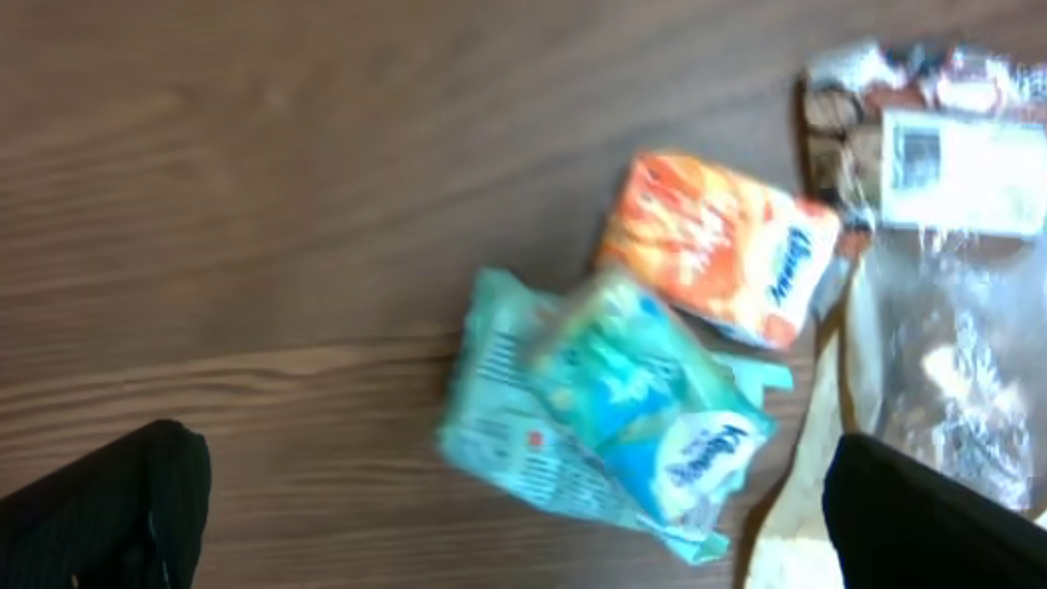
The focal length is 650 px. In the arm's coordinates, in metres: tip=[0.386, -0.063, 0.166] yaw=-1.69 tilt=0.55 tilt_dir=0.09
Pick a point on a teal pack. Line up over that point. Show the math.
Teal pack: pixel (609, 399)
Going straight down, the gripper lands at: (553, 365)
Gap right in the picture ≈ 0.018 m
Gap up in the picture ≈ -0.011 m
Picture right, in the arm's axes = (cos(yaw), sin(yaw)) = (cos(-1.69), sin(-1.69)) = (-0.119, -0.993)
Picture up, in the arm's axes = (-sin(yaw), cos(yaw)) = (0.993, -0.119)
Move = gap right × picture right + gap up × picture up = 0.018 × (-0.119, -0.993) + (-0.011) × (0.993, -0.119) = (-0.013, -0.017) m
New position = tip + move = (0.386, -0.063) + (-0.013, -0.017) = (0.373, -0.080) m
Distance to move = √((-0.013)² + (-0.017)²) = 0.021 m
Already lined up (within 0.02 m)? 0.021 ≥ 0.02, so no
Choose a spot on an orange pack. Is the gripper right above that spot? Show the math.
Orange pack: pixel (719, 249)
Going straight down, the gripper lands at: (553, 365)
Gap right in the picture ≈ 0.058 m
Gap up in the picture ≈ 0.039 m
Picture right, in the arm's axes = (cos(yaw), sin(yaw)) = (cos(-1.69), sin(-1.69)) = (-0.119, -0.993)
Picture up, in the arm's axes = (-sin(yaw), cos(yaw)) = (0.993, -0.119)
Move = gap right × picture right + gap up × picture up = 0.058 × (-0.119, -0.993) + 0.039 × (0.993, -0.119) = (0.032, -0.062) m
New position = tip + move = (0.386, -0.063) + (0.032, -0.062) = (0.418, -0.125) m
Distance to move = √(0.032² + (-0.062)²) = 0.070 m
Lined up (within 0.02 m)? 0.070 ≥ 0.02, so no
